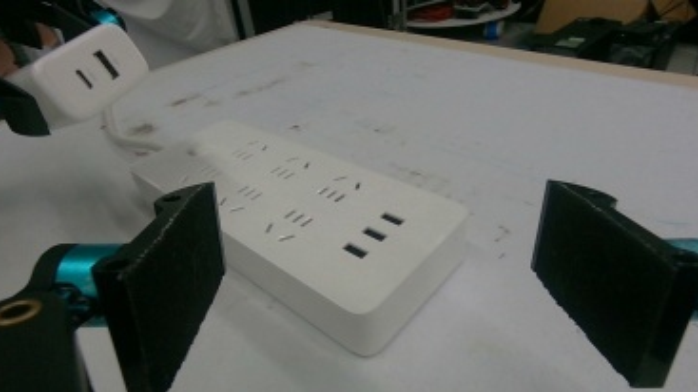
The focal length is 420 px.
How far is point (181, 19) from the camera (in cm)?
181.4
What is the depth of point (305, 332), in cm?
19.5
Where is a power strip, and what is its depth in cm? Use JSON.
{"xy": [324, 244], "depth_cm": 19.6}
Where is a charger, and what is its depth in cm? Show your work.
Position in the image: (94, 67)
Endpoints: (39, 105), (132, 42)
Size in the image = √((132 − 39)² + (105 − 42)²) = 112 px
Physical size ≈ 4.8 cm
Distance from the camera = focal length × physical size / size in the image = 420 × 4.8 / 112 = 18.0 cm
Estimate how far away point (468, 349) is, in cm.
17.8
